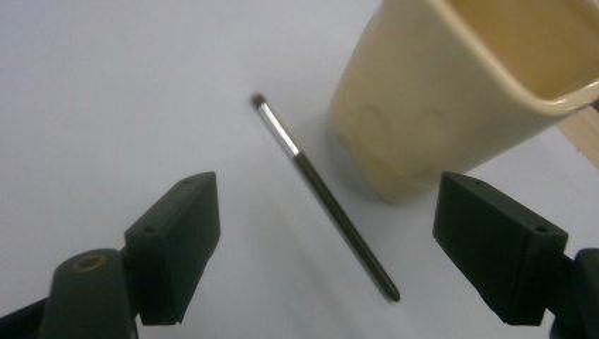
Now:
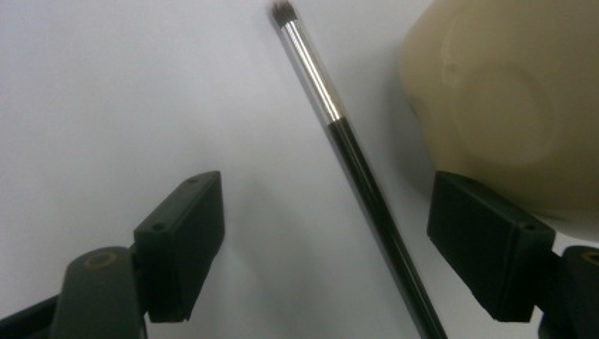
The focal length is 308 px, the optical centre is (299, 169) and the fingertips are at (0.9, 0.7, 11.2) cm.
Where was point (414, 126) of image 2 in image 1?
[345, 152]
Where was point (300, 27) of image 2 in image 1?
[270, 106]
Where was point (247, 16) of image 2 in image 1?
[234, 102]
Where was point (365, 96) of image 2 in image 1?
[313, 139]
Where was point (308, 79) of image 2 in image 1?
[277, 133]
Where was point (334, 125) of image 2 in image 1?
[296, 157]
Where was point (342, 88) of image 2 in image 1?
[298, 136]
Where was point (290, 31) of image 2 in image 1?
[263, 109]
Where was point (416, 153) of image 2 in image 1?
[350, 170]
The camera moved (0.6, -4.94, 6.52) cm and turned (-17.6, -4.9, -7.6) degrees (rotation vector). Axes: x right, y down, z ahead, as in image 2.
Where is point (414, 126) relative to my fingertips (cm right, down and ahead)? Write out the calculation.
Match in image 1: (345, 152)
Lens distortion: small
Without the rotation = (345, 152) rotated by (17.6, 4.9, 7.6) degrees = (385, 60)
Disparity in y = 60 − 126 = -66 px
Pixels from centre = 60 − 169 = -109 px
Depth = (focal length × move down − pixels from centre × move ahead) ÷ disparity = (308 × (-4.94) − (-109) × 6.52) ÷ (-66) = (-1521.52 − (-710.68)) ÷ (-66) = -810.84 ÷ (-66) = 12.3 cm
Right of the camera = (x − centre x) × depth ÷ focal length = (414 − 299) × 12.3 ÷ 308 = 4.6 cm
Down from the camera = (y − centre y) × depth ÷ focal length = (126 − 169) × 12.3 ÷ 308 = -1.7 cm
From the fingertips = (right, down, depth) − fingertips = (4.6, -1.7, 12.3) − (0.9, 0.7, 11.2) = (3.7, -2.4, 1.1) cm
If I closed now, would that point be between the fingertips? no
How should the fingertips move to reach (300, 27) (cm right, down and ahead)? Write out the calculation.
Match in image 1: (270, 106)
Lens distortion: small
Without the rotation = (270, 106) rotated by (17.6, 4.9, 7.6) degrees = (311, -4)
Disparity in y = -4 − 27 = -31 px
Pixels from centre = -4 − 169 = -173 px
Depth = (focal length × move down − pixels from centre × move ahead) ÷ disparity = (308 × (-4.94) − (-173) × 6.52) ÷ (-31) = (-1521.52 − (-1127.96)) ÷ (-31) = -393.56 ÷ (-31) = 12.7 cm
Right of the camera = (x − centre x) × depth ÷ focal length = (300 − 299) × 12.7 ÷ 308 = 0.0 cm
Down from the camera = (y − centre y) × depth ÷ focal length = (27 − 169) × 12.7 ÷ 308 = -5.9 cm
From the fingertips = (right, down, depth) − fingertips = (0.0, -5.9, 12.7) − (0.9, 0.7, 11.2) = (-0.9, -6.6, 1.5) cm
If I closed now, would that point be between the fingertips? no
